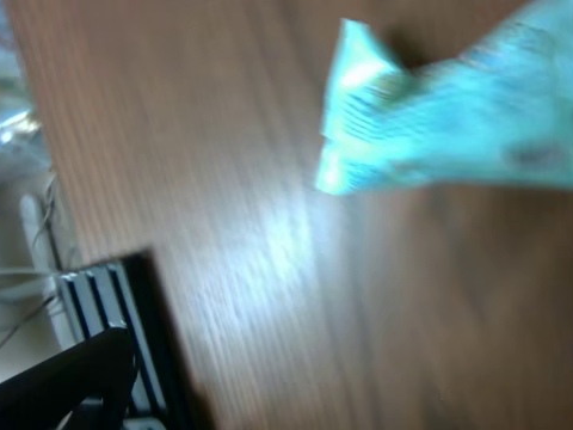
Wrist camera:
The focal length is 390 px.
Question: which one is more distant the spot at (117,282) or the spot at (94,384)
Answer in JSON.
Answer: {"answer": "spot at (117,282)"}

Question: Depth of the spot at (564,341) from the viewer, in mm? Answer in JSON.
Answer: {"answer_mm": 183}

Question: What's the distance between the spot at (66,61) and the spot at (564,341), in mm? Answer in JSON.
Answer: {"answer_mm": 350}

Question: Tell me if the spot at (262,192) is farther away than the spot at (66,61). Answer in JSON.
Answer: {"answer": false}

